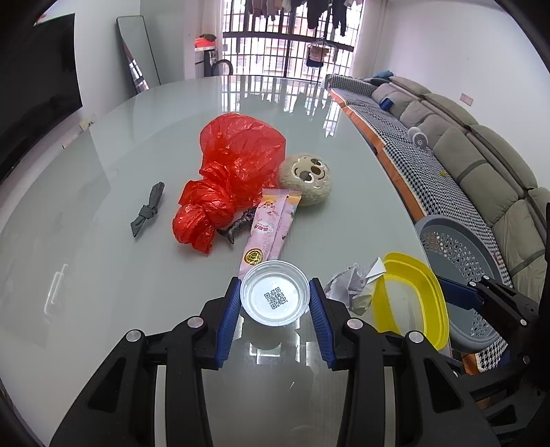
**Question:** How long would a straight line from the paper @ column 350, row 285 to the pink wrapper @ column 271, row 226 be?
A: 15.7 cm
B: 8.7 cm
**Answer:** B

**Question:** Which of the surface at column 428, row 132 and the pink wrapper @ column 271, row 226 is the camera farther from?
A: the pink wrapper @ column 271, row 226
B: the surface at column 428, row 132
**Answer:** B

**Question:** closer one? the paper @ column 350, row 285 / the red plastic bag @ column 233, row 171
A: the red plastic bag
B: the paper
**Answer:** B

